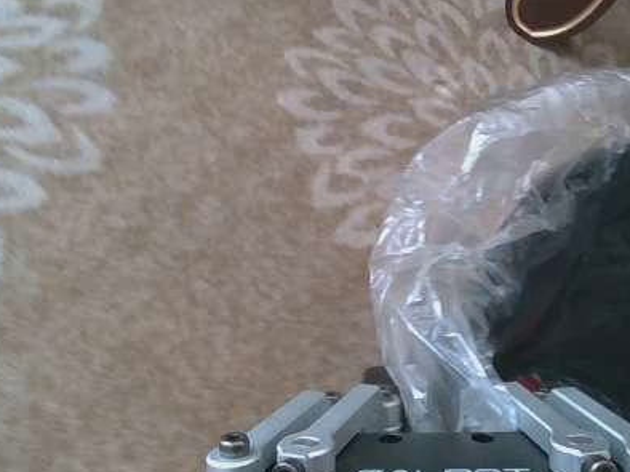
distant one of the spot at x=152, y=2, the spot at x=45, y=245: spot at x=152, y=2
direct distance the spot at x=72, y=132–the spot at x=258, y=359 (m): 0.212
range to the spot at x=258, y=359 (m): 0.417
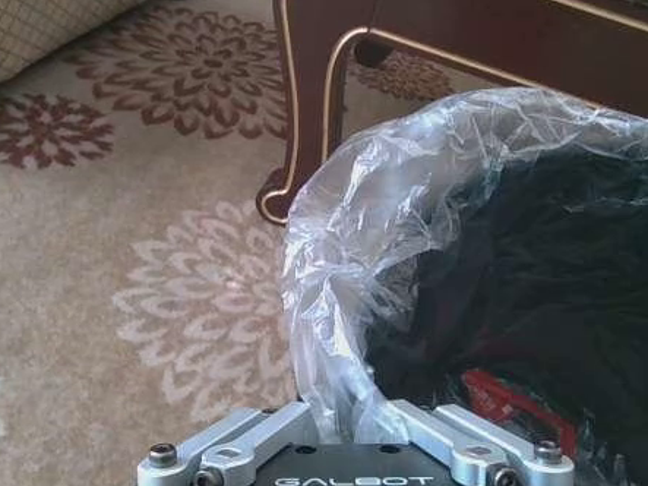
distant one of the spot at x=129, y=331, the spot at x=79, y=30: spot at x=79, y=30
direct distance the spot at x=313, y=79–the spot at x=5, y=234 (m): 0.432
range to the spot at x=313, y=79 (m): 0.719
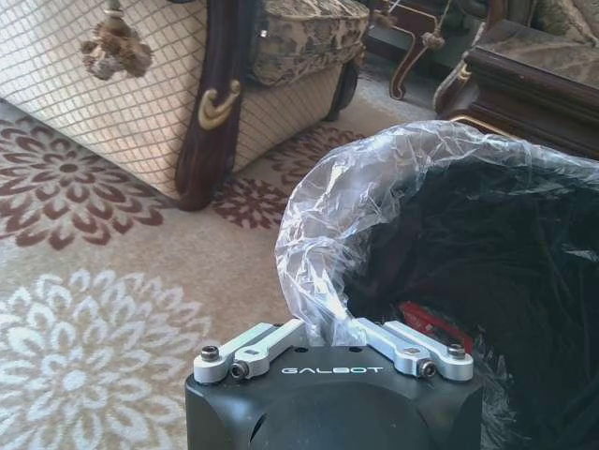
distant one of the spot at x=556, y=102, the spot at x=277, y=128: spot at x=277, y=128
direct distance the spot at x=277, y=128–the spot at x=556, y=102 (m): 0.695
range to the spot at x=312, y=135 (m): 1.337
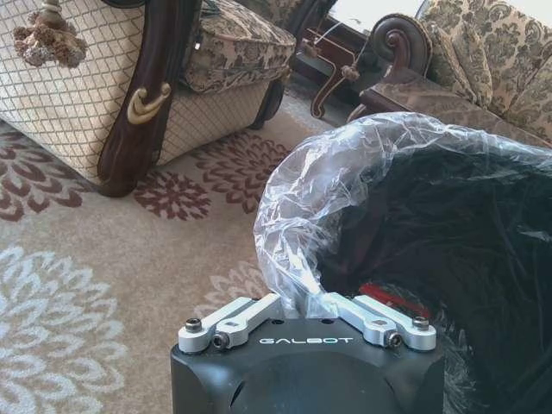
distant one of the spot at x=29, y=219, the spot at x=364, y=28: spot at x=364, y=28
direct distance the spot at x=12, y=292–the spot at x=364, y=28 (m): 1.784
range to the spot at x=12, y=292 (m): 0.586
